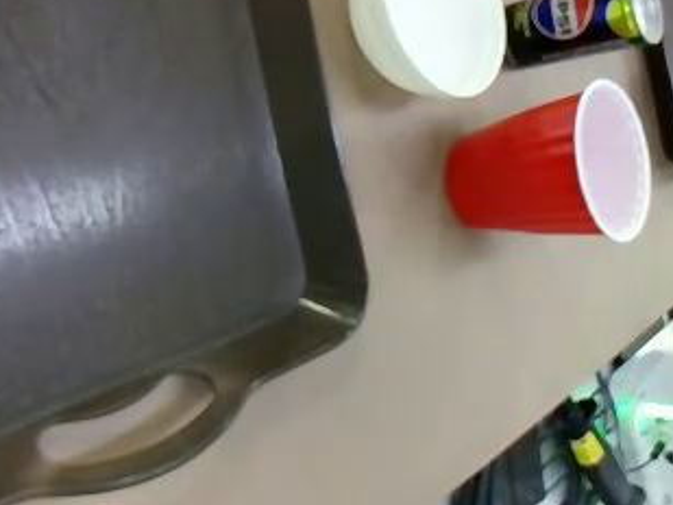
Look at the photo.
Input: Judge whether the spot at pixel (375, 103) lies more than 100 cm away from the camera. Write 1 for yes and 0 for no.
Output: 0
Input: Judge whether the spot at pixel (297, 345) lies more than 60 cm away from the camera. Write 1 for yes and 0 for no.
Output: 0
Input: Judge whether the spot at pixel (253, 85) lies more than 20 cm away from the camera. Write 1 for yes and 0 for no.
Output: 1
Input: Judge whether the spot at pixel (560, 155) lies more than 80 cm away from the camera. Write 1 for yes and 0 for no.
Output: 0
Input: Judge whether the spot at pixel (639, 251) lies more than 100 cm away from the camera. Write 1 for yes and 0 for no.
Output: 0
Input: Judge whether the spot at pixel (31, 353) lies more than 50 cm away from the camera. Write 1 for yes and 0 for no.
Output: 0
